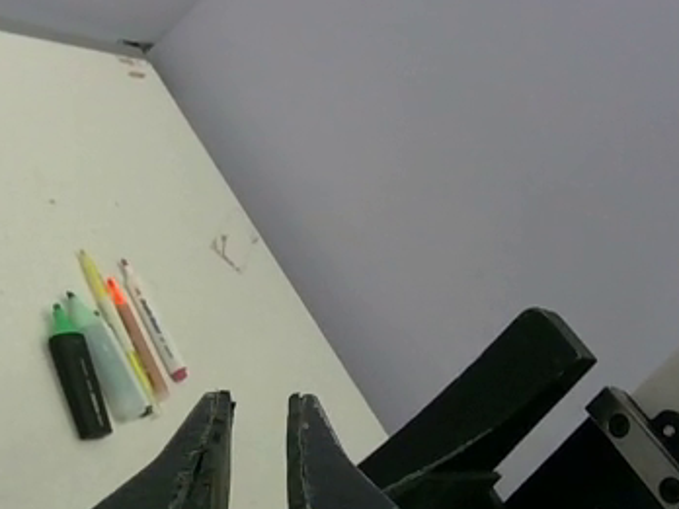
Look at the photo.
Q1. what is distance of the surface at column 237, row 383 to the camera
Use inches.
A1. around 25.9 inches

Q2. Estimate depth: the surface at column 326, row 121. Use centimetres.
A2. around 87.3 centimetres

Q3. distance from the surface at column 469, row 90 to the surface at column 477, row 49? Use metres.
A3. around 0.042 metres

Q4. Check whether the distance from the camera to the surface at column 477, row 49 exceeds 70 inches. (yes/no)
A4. no

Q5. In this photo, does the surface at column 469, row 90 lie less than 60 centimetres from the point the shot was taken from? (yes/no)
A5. no

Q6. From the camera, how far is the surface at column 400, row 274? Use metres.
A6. around 0.853 metres

